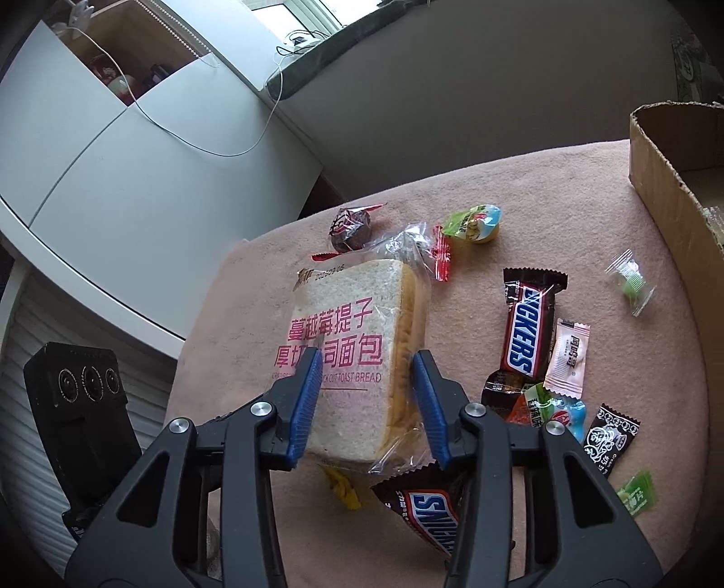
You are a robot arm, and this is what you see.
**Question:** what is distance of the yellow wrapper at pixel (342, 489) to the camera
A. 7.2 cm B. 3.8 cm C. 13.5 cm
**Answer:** C

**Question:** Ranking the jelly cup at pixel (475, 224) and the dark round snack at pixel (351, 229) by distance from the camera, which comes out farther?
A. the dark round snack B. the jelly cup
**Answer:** A

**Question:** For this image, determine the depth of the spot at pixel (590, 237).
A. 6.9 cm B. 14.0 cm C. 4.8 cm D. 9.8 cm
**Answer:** B

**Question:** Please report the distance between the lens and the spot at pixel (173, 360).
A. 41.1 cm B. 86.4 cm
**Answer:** A

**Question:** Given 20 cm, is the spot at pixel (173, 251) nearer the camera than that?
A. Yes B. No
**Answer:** B

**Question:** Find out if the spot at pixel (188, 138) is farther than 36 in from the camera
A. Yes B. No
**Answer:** B

